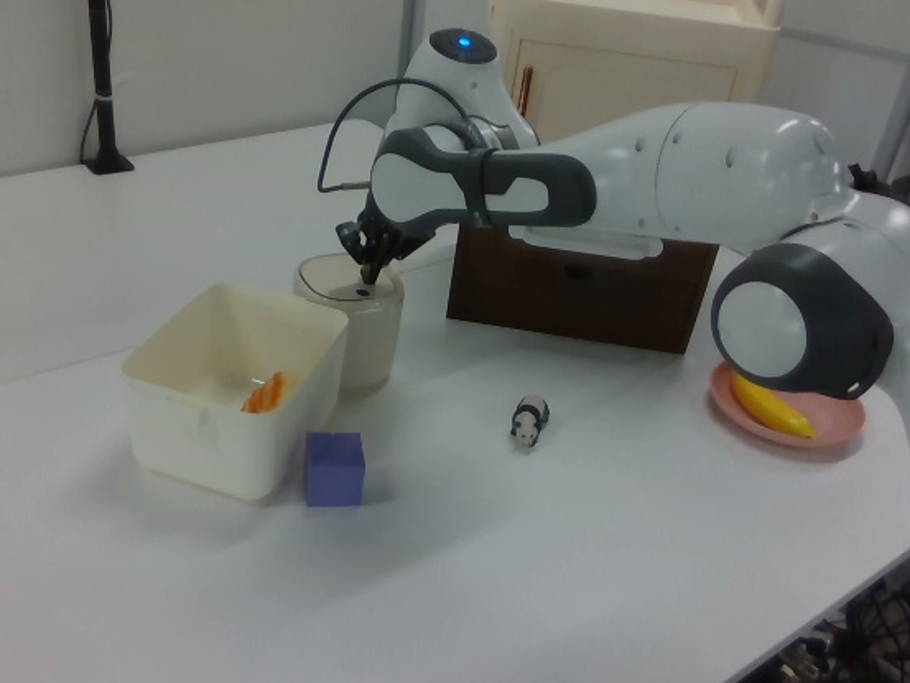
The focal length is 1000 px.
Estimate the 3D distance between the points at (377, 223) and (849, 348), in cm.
61.4
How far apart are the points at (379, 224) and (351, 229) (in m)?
0.033
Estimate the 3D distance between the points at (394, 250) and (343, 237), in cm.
7.4
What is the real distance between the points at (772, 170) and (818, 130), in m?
0.046
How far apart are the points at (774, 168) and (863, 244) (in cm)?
7.9
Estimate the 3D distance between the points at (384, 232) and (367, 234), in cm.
2.0
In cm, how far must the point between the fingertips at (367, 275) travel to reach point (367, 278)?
1.6
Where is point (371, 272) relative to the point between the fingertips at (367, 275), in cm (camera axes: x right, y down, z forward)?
0.4, -0.2, -2.5
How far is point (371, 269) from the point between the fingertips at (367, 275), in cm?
3.0
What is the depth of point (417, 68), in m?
0.989
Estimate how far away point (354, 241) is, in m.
1.169
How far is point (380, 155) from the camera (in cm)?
94.0
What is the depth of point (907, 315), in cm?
65.4
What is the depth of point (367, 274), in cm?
124.1
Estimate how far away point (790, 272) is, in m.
0.657
